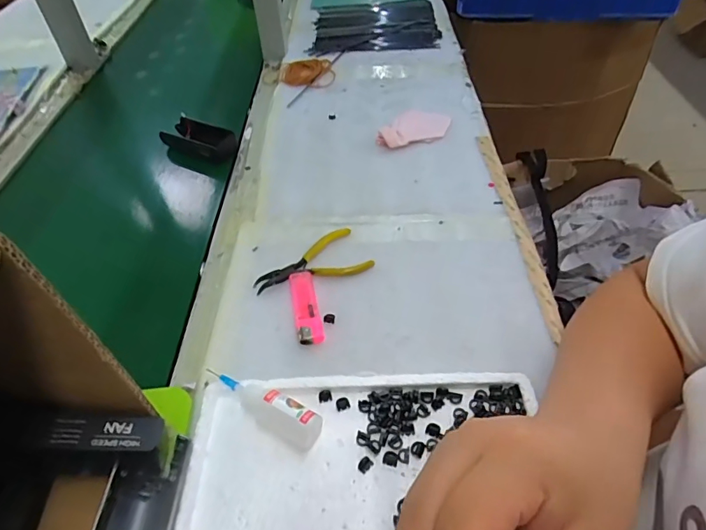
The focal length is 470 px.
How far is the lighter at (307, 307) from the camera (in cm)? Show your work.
Edge pixels: (300, 271), (312, 344)
Actual size across the line of sight ≈ 6.9 cm
Size in pixels = √((312 − 300)² + (344 − 271)²) = 74 px
Distance = focal length × actual size / size in pixels = 470 × 6.9 / 74 = 43.8 cm
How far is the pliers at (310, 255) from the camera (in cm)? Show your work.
Edge pixels: (253, 286), (373, 260)
Actual size across the line of sight ≈ 12.5 cm
Size in pixels = √((373 − 253)² + (286 − 260)²) = 123 px
Distance = focal length × actual size / size in pixels = 470 × 12.5 / 123 = 47.8 cm
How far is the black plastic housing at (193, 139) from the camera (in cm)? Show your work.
Edge pixels: (159, 132), (233, 155)
Actual size across the line of sight ≈ 10.5 cm
Size in pixels = √((233 − 159)² + (155 − 132)²) = 77 px
Distance = focal length × actual size / size in pixels = 470 × 10.5 / 77 = 64.1 cm
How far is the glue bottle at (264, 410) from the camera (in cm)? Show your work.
Edge pixels: (207, 368), (318, 437)
Actual size across the line of sight ≈ 9.7 cm
Size in pixels = √((318 − 207)² + (437 − 368)²) = 131 px
Distance = focal length × actual size / size in pixels = 470 × 9.7 / 131 = 34.8 cm
